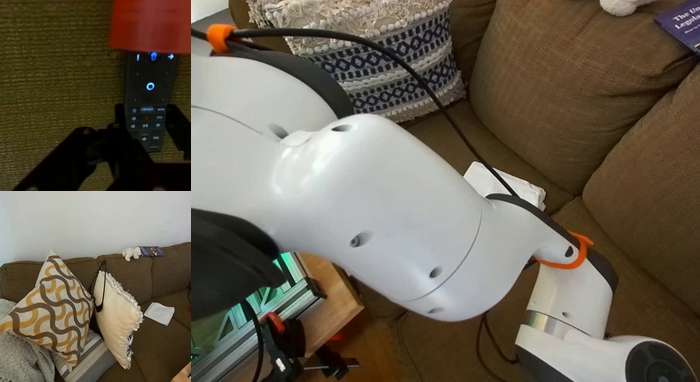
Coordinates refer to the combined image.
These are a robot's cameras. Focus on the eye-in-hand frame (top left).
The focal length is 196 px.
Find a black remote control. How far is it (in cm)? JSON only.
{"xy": [149, 77], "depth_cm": 16.1}
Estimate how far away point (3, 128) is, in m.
0.200
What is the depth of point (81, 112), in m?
0.199
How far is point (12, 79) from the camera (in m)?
0.180
